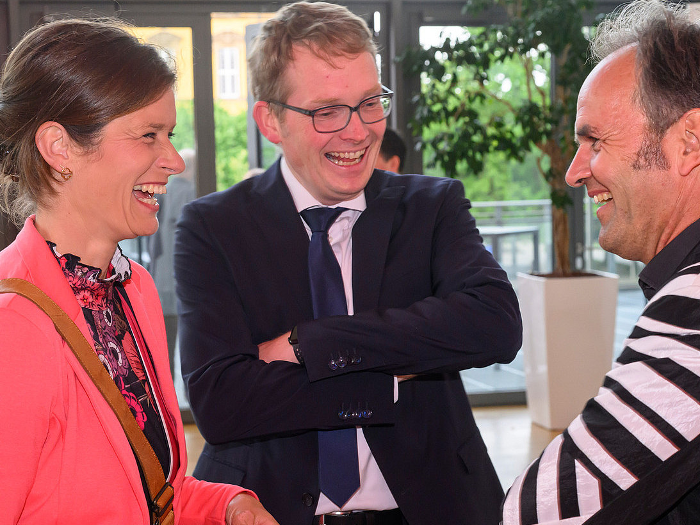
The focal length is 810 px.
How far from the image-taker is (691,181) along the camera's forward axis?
1.18m

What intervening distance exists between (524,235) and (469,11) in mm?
1709

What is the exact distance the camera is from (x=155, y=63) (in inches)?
53.7

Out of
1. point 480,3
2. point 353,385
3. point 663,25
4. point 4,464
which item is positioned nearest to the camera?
point 4,464

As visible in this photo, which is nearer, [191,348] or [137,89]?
[137,89]

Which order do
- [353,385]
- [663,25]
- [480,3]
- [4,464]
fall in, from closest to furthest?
[4,464] < [663,25] < [353,385] < [480,3]

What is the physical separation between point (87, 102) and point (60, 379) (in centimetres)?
44

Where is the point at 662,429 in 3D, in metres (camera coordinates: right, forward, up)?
(0.37, 0.95, -0.20)

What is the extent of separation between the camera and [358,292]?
170 centimetres

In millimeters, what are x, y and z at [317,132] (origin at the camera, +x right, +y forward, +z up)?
(-69, 1730, 277)

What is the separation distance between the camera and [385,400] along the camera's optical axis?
5.16 feet

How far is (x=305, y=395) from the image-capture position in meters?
1.56

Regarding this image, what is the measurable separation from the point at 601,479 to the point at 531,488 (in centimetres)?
9

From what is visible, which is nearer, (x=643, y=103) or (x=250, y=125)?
(x=643, y=103)

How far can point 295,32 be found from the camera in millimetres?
1719

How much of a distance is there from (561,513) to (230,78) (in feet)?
17.0

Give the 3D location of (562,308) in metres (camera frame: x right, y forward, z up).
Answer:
(1.38, 5.20, -0.30)

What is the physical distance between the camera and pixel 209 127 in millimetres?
5805

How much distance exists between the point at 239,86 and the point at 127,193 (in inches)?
182

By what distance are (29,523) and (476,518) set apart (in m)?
0.87

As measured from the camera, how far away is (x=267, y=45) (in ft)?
5.78

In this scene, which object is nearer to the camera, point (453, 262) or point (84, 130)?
point (84, 130)

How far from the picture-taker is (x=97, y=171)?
51.8 inches
